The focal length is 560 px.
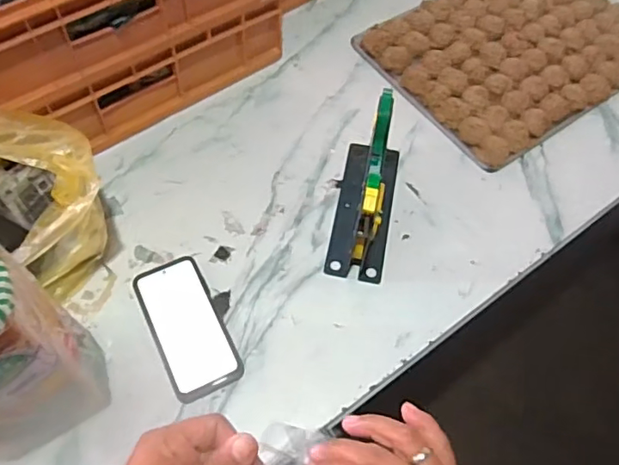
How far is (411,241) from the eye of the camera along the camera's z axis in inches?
29.40

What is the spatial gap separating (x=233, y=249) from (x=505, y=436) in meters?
1.127

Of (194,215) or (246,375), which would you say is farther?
(194,215)

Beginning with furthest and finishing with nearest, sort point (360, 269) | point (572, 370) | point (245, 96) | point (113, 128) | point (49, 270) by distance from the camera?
point (572, 370) > point (245, 96) > point (113, 128) > point (360, 269) > point (49, 270)

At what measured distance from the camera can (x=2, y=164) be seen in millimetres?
697

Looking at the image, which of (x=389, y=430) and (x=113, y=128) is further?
(x=113, y=128)

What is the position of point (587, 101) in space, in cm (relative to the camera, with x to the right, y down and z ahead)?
(43.7, -20.6, 88.2)

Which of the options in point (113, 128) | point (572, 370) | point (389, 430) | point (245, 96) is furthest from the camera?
point (572, 370)

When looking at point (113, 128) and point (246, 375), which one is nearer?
point (246, 375)

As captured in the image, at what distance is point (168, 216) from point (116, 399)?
0.250m

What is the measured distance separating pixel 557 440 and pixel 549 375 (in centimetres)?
16.8

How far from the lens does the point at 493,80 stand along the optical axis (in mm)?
900

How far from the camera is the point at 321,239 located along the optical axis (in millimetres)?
735

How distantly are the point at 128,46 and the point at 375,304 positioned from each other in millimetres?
455

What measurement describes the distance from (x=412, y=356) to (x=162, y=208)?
0.382 meters

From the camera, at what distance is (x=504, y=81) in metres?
0.896

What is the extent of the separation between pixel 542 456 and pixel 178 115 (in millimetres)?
1293

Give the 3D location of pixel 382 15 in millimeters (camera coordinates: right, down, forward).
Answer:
(125, -374, 967)

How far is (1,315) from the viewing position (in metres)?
0.414

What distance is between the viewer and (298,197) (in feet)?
2.530

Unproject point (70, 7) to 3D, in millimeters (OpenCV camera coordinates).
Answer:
(-265, -249, 621)

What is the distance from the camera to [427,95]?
88.1 centimetres

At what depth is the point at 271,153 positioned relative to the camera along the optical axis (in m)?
0.815
